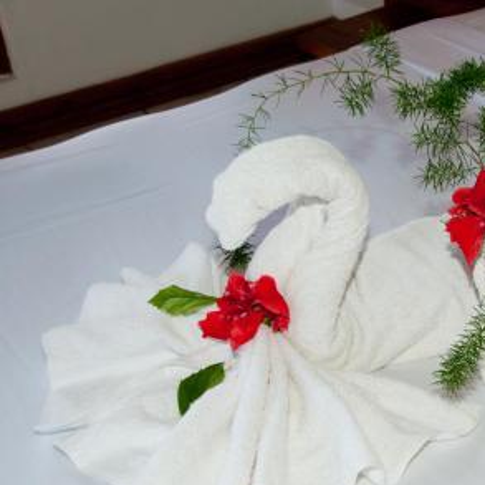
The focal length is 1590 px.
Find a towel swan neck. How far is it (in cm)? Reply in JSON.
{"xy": [302, 232], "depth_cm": 209.4}
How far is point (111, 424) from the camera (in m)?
2.01
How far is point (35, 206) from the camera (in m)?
2.65
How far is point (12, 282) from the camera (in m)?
2.43
